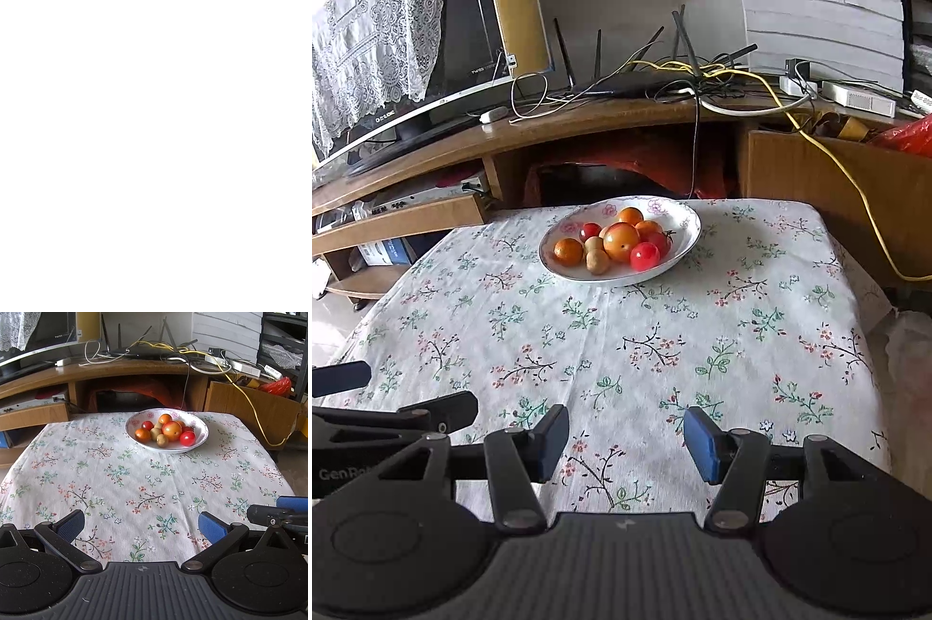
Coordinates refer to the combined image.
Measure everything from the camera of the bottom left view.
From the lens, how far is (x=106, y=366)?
1.366 feet

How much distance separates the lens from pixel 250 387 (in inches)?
18.44

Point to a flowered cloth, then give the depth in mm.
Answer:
(119, 478), 301 mm

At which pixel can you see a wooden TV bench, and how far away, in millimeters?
(119, 371), 417 millimeters

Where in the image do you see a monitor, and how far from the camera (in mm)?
[12, 359], 445 mm

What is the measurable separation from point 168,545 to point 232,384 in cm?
48.1

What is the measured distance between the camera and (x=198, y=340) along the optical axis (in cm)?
65.9

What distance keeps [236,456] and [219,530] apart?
0.297m

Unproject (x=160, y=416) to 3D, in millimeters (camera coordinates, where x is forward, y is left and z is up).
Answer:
(443, -16, 128)

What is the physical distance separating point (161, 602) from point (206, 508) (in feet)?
0.772

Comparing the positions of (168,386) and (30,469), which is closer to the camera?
(30,469)

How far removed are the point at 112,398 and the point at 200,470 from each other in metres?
0.385

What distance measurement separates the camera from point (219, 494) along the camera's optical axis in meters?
0.282

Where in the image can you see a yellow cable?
(253,408)

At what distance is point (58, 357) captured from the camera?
2.147 ft

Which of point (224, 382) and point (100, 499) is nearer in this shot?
point (100, 499)

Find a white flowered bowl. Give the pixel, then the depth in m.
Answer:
(200,423), 0.401 m

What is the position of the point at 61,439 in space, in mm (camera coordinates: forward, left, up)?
(374, 215, 63)

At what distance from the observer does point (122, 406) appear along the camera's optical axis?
0.564 metres

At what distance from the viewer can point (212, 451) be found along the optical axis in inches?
14.54

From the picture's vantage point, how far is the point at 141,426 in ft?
1.297

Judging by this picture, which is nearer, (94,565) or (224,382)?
(94,565)
